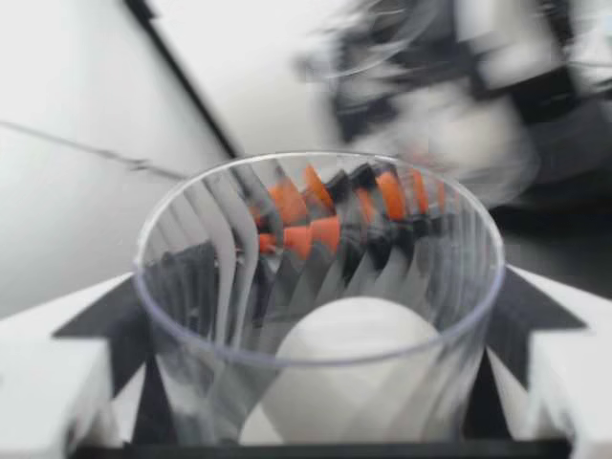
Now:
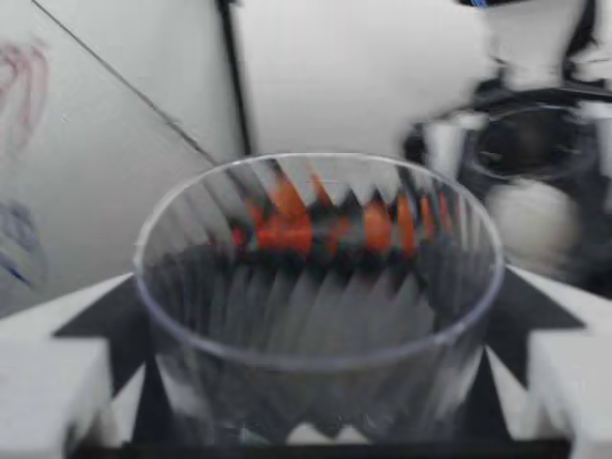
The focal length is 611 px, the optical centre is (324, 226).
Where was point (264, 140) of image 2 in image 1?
[244, 144]
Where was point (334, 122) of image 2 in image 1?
[310, 101]
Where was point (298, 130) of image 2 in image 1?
[277, 121]
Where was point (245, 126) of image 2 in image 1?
[223, 136]
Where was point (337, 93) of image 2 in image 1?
[302, 70]
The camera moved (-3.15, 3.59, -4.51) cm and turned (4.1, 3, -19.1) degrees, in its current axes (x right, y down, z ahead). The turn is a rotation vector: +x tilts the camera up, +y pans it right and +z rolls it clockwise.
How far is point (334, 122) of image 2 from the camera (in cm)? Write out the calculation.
Same point in image 1: (310, 101)
Lens distortion: small
With the camera's turn undone = (310, 101) rotated by (-4.1, -3, 19.1) degrees = (313, 142)
Disparity in x = 313 - 334 = -21 px
Pixels from centre = 313 - 324 = -11 px
Depth = (focal length · move right - pixels from centre · move ahead) / disparity = (611 · (-3.15) - (-11) · (-4.51)) / (-21) = (-1924.65 - 49.61) / (-21) = -1974.26 / (-21) = 94.0 cm
